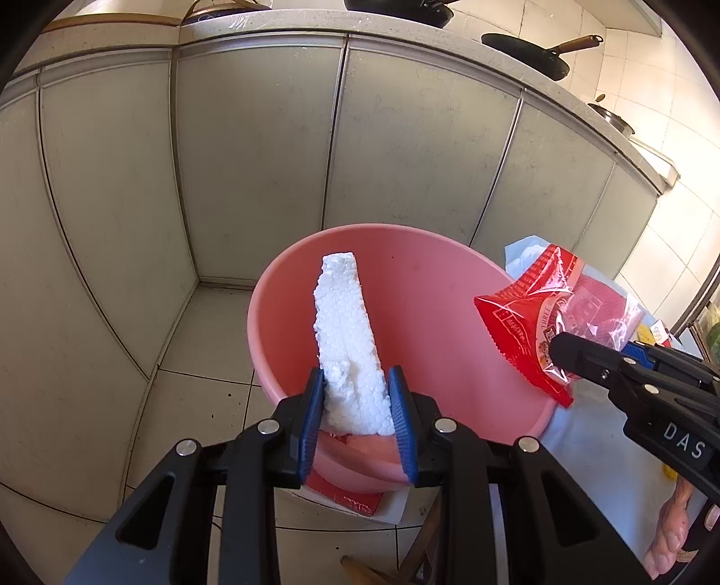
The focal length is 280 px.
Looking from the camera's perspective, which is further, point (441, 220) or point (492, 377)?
point (441, 220)

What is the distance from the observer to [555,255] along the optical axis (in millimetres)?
145

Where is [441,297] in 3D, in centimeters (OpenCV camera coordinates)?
(8.8, -0.9, 28.3)

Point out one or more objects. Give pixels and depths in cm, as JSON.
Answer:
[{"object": "pink plastic basin", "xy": [428, 315], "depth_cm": 30.1}, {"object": "white foam slab", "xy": [347, 342], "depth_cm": 13.1}]

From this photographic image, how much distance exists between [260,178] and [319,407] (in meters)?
0.596

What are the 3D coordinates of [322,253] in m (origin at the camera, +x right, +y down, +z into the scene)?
(-0.030, -0.044, 0.233)

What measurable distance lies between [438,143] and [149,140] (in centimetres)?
61.3

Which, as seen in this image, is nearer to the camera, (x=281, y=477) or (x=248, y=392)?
(x=281, y=477)

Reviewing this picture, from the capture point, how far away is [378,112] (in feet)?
1.527

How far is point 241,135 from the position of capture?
1.570ft

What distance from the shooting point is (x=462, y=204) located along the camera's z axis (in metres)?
0.616

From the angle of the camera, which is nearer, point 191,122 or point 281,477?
point 281,477

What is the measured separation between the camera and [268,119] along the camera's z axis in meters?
0.461

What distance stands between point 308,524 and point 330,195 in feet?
2.315

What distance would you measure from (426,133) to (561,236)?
526mm

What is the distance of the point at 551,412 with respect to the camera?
131 millimetres

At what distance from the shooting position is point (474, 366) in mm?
259

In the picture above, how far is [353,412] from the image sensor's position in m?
0.113
